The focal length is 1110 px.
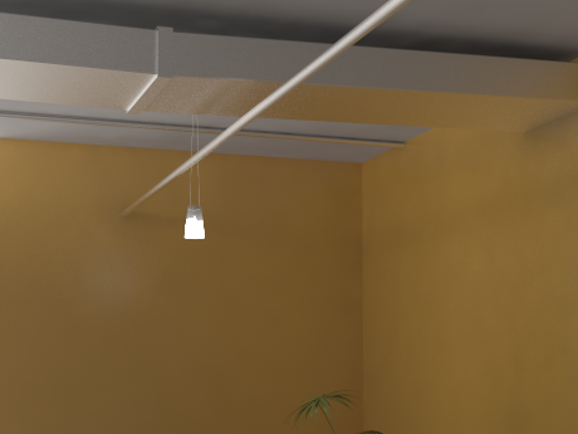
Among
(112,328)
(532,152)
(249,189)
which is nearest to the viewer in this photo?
(532,152)

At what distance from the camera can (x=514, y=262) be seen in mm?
9430

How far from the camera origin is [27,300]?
439 inches

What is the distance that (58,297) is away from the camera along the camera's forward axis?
36.9 feet

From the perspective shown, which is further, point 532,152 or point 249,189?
point 249,189

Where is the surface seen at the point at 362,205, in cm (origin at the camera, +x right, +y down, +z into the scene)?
(82, -12, 1255)

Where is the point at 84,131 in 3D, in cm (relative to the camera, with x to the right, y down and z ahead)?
(-202, -84, 1105)

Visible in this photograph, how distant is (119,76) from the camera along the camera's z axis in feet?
24.3

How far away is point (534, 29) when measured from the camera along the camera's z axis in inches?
319

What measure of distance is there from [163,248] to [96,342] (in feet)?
4.03

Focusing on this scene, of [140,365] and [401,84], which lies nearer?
[401,84]

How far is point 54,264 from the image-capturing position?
11301mm

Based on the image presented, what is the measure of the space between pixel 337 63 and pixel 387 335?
4.58m

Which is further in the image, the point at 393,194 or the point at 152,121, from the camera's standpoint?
the point at 393,194

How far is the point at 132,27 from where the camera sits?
737cm

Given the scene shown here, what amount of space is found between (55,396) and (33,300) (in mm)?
1007

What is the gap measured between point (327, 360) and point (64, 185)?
11.1 ft

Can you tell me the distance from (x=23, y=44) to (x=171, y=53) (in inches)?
37.7

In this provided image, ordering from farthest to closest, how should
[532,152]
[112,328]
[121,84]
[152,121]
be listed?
[112,328], [152,121], [532,152], [121,84]

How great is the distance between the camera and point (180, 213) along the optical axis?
11.8 metres

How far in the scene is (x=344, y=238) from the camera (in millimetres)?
12427

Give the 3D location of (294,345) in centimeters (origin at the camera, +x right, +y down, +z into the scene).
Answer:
(6, 139, 1204)

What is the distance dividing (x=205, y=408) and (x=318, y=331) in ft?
5.01
